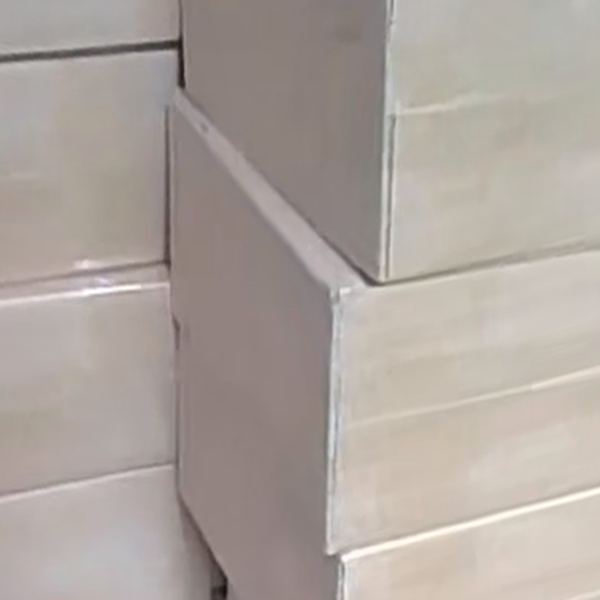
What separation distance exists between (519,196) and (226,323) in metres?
0.253

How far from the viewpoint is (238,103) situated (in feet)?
1.889

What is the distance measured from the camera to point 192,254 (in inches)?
25.27

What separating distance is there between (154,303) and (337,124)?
209 millimetres

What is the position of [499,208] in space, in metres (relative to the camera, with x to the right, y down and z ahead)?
(0.072, -0.033, 0.451)

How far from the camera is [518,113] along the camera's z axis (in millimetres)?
432

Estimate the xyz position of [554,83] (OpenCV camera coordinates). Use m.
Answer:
(0.087, -0.073, 0.430)

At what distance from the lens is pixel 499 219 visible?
454mm

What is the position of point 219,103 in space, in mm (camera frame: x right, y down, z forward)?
(-36, -88, 590)

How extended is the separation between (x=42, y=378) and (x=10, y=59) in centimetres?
16.7

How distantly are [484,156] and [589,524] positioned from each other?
20.2cm

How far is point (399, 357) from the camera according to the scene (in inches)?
18.56

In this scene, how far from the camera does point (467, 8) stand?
398mm

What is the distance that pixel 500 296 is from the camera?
471 mm

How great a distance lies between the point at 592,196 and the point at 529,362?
0.072 metres

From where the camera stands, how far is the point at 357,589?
0.522m

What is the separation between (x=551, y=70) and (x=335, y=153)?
0.121 meters

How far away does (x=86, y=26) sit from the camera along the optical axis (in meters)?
0.596
